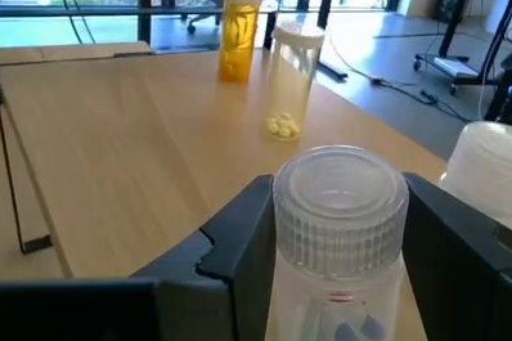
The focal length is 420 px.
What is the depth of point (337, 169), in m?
0.102
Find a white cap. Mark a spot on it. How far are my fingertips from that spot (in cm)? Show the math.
Where the fingertips would meet: pixel (341, 191), depth ≈ 10.9 cm
White cap: pixel (338, 189), depth ≈ 9.6 cm
Ahead = object depth - fingertip depth = 9.6 - 10.9 = -1.3 cm
Right of the fingertips ≈ -0.2 cm
Down from the fingertips ≈ -0.3 cm
Distance = √(ahead² + right² + down²) = √((-1.3)² + (-0.2)² + (-0.3)²) = 1.3 cm
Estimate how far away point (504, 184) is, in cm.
13.0
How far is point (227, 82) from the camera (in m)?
0.279
